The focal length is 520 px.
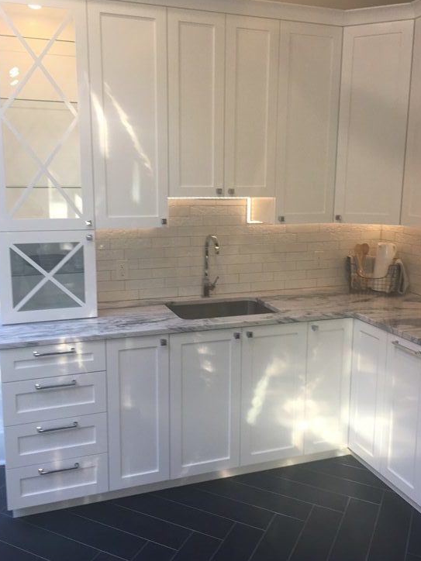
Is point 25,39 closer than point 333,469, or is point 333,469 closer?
point 25,39

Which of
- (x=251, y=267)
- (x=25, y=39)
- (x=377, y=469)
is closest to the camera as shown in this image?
(x=25, y=39)

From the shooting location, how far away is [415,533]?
2443mm

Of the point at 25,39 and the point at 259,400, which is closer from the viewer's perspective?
the point at 25,39

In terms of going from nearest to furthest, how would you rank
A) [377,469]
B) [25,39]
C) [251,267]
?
[25,39] → [377,469] → [251,267]

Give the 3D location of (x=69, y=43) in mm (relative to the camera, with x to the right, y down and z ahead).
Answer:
(-679, -1139, 2466)

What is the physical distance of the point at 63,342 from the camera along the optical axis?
2.44 metres

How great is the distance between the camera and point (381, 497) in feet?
8.93

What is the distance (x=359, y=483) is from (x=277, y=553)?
0.74m

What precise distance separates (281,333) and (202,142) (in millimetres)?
1116

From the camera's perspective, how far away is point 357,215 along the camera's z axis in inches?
124

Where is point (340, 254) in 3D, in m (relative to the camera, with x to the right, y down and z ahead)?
(0.89, -0.18, 3.55)

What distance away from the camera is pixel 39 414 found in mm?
2458

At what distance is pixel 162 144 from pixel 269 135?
0.63 m

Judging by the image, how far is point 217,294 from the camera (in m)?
3.27

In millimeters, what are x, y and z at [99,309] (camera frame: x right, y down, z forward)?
(-616, 161, 2879)

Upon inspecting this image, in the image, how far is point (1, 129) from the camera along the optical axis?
7.93ft

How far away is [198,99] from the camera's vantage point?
2.74 m

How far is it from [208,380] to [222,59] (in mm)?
1709

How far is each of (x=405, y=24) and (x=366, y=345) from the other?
1.81 meters

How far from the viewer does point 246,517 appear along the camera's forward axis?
2.56 meters

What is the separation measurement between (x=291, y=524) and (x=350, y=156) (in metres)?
2.04
